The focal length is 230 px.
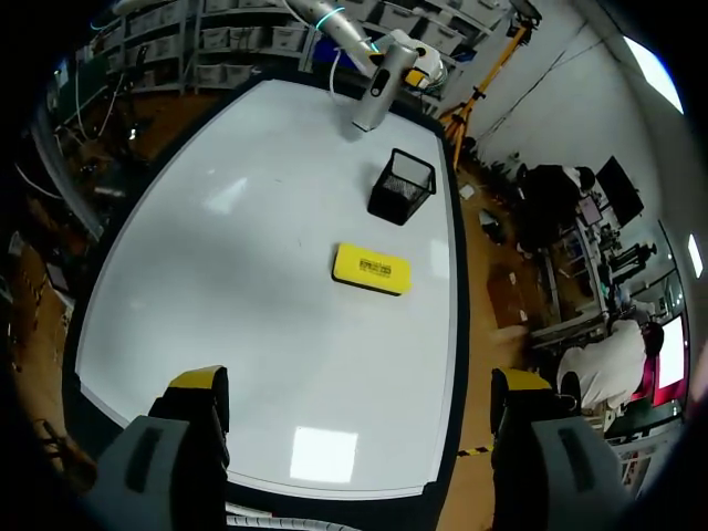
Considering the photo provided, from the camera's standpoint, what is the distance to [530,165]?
2133 mm

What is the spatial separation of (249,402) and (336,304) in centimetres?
17.3

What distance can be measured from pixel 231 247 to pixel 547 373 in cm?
231.7

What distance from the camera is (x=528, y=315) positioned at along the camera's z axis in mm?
1398

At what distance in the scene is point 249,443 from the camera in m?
0.199

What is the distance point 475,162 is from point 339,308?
2837mm

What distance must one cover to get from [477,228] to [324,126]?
174.7 centimetres

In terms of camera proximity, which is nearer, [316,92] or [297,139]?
[297,139]

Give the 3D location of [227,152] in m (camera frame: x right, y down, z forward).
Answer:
(-0.251, -0.225, 0.349)

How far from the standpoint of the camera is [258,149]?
0.374 metres

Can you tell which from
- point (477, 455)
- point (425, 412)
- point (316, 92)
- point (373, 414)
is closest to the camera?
point (373, 414)

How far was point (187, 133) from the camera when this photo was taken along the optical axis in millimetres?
337

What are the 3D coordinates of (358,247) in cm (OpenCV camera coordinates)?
(-0.1, -3.3, 32.6)

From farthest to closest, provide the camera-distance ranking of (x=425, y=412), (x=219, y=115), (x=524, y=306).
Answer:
(x=524, y=306) → (x=219, y=115) → (x=425, y=412)

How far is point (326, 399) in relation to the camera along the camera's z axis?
255 millimetres

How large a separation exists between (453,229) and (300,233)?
1.003ft

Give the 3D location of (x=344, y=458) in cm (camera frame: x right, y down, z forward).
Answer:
(-1.9, 24.0, 22.7)

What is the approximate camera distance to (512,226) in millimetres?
2080

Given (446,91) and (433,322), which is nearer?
(433,322)

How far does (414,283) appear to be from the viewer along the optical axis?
365mm

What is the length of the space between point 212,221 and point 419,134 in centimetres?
59.2

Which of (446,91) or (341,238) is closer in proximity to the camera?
(341,238)

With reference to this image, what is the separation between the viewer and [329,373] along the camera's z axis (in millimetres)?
270
